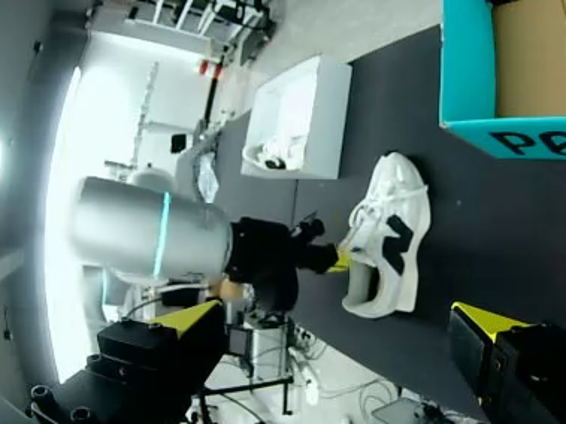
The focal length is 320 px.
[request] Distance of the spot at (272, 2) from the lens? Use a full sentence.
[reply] From the lens, the spot at (272, 2) is about 3620 millimetres away.
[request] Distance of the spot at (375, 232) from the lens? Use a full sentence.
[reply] From the lens, the spot at (375, 232) is about 477 millimetres away.
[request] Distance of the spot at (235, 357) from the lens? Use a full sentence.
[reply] From the lens, the spot at (235, 357) is about 2329 millimetres away.
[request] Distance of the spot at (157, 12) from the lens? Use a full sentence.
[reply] From the lens, the spot at (157, 12) is about 4049 millimetres away.
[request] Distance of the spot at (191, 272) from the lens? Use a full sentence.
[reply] From the lens, the spot at (191, 272) is about 338 millimetres away.
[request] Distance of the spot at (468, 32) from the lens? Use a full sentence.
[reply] From the lens, the spot at (468, 32) is about 332 millimetres away.
